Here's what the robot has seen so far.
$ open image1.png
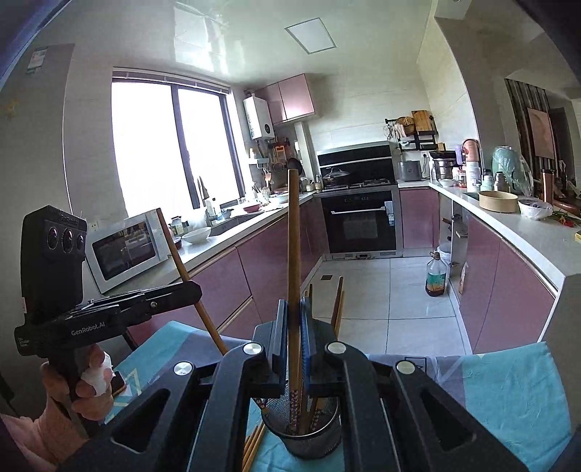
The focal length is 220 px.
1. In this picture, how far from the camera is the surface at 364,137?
around 2.40 m
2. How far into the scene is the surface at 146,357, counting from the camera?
around 0.43 m
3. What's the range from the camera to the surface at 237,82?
around 2.01 m
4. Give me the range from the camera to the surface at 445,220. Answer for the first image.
around 1.56 m
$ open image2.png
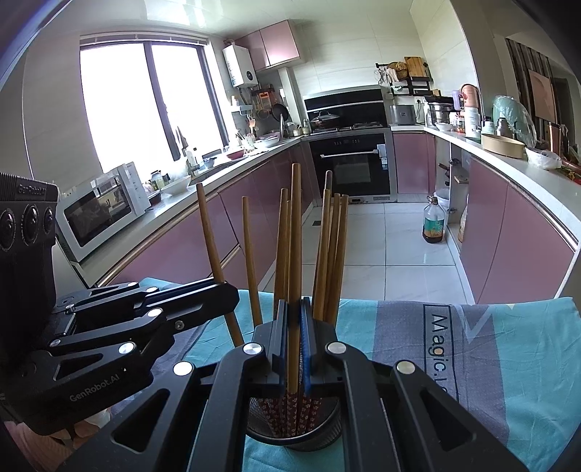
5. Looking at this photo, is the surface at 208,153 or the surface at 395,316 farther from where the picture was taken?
the surface at 208,153
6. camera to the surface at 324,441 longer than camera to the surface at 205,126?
no
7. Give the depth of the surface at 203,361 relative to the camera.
around 0.27 m
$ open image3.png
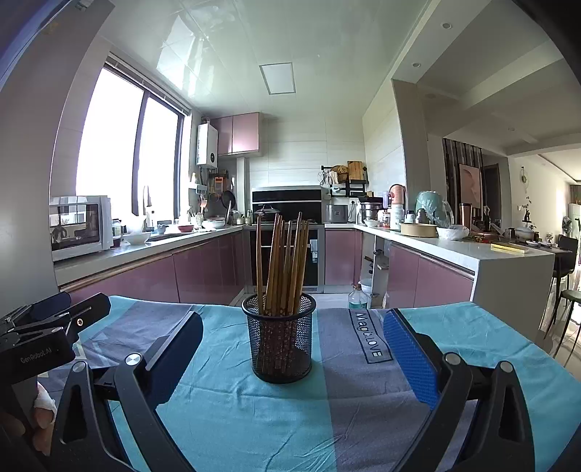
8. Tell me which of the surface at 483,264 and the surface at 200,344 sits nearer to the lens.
the surface at 200,344
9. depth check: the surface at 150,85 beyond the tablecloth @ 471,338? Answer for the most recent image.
yes
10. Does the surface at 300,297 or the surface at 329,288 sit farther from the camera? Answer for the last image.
the surface at 329,288
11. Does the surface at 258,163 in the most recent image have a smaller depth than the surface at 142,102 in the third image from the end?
no
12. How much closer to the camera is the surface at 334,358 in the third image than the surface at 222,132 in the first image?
1.84 m
